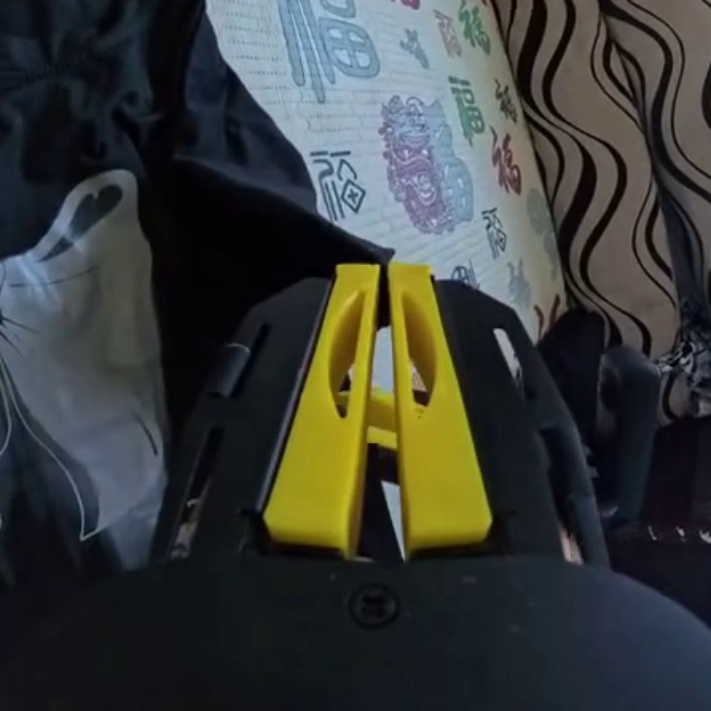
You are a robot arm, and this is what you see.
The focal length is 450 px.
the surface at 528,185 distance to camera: 881 millimeters
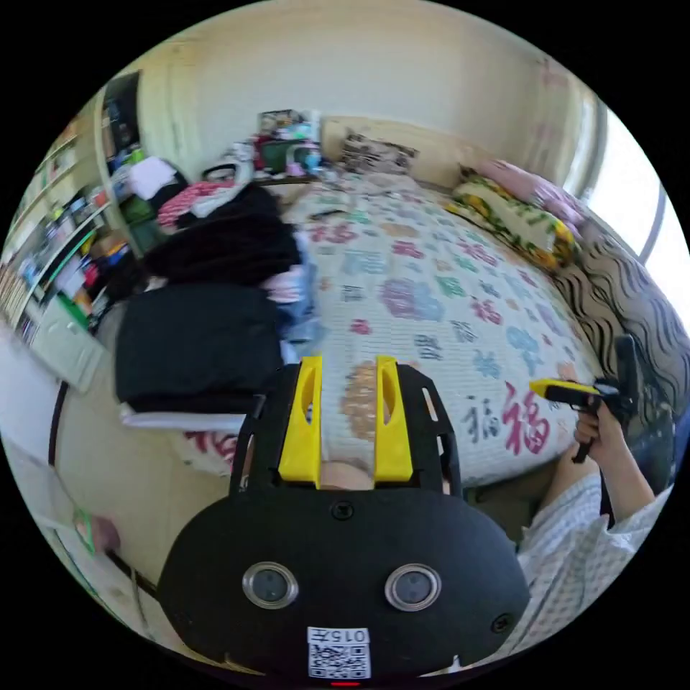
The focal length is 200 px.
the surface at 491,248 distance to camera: 1042 millimeters
